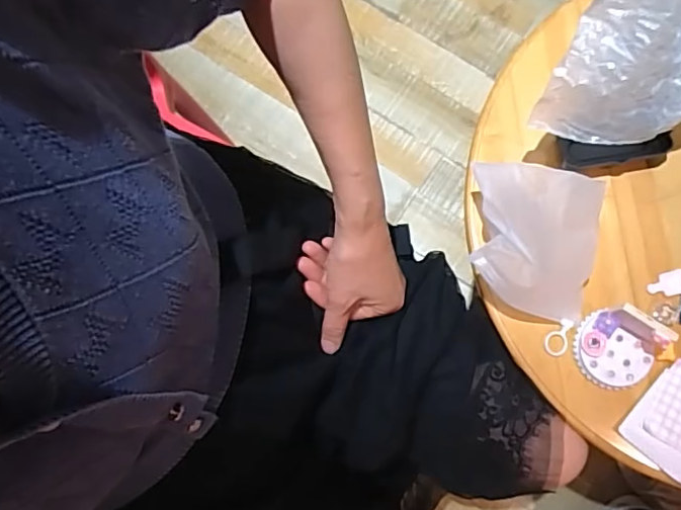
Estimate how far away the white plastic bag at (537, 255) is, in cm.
54.4
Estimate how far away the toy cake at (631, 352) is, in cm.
52.9
